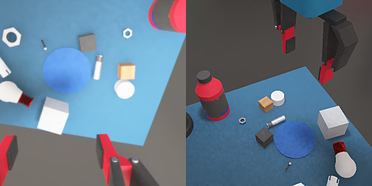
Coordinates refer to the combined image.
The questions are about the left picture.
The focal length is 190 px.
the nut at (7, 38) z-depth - 0.35 m
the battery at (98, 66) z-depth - 0.39 m
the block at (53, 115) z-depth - 0.38 m
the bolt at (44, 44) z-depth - 0.37 m
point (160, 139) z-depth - 1.48 m
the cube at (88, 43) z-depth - 0.36 m
